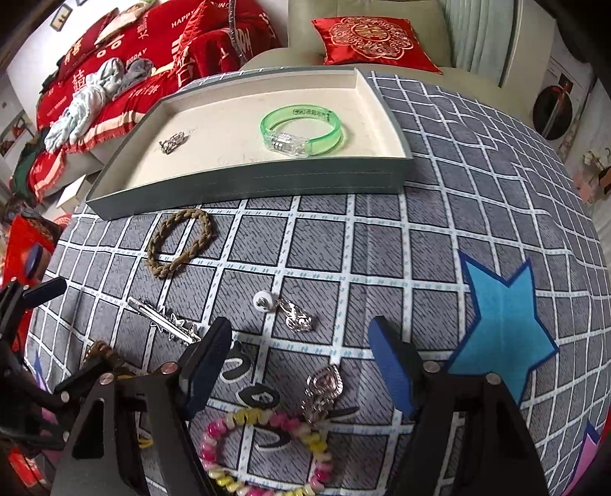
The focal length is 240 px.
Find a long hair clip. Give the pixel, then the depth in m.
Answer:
(164, 322), 0.126 m

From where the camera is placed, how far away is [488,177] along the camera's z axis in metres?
0.17

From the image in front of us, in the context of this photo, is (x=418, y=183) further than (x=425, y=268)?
Yes

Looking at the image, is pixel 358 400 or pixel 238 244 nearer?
pixel 358 400

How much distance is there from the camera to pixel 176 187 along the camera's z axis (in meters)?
0.15

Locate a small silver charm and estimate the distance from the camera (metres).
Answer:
(173, 142), 0.213 metres

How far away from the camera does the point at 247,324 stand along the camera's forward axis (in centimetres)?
13.0

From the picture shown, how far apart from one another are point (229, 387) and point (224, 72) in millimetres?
895

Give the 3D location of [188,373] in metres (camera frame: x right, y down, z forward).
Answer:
(-0.039, 0.040, 0.069)

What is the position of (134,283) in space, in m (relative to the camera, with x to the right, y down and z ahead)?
(-0.126, 0.017, 0.148)

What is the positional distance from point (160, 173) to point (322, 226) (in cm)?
17.6

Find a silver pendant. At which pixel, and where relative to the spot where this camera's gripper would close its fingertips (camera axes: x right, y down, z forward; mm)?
(323,387), offset (11, 30, -20)

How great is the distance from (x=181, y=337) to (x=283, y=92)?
303 mm

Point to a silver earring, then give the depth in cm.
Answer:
(294, 315), 12.9 cm

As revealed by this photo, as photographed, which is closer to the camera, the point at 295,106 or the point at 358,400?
the point at 358,400

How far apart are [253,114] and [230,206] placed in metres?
0.14

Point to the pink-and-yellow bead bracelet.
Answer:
(267, 450)

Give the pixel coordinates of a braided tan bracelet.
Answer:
[180,242]

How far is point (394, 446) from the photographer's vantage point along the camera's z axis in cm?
9.0

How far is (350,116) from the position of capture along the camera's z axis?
0.21 m

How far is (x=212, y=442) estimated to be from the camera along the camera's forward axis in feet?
0.31

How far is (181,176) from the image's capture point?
0.470 ft

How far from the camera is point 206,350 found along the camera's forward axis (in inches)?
3.30
